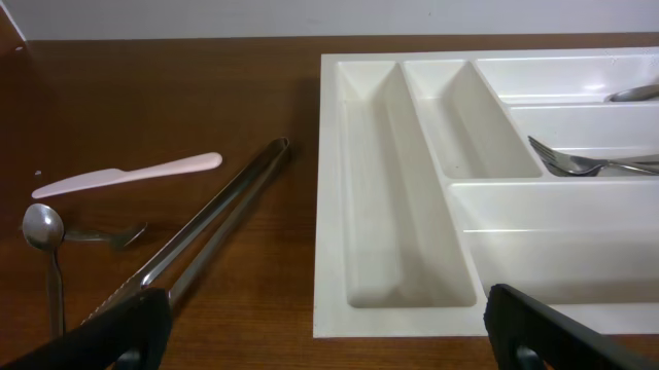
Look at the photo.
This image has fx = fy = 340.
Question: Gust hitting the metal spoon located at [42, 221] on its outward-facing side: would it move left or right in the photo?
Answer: right

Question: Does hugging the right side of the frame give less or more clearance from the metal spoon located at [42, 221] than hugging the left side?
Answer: more

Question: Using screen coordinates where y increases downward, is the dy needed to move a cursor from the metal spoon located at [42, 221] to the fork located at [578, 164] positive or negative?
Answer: negative

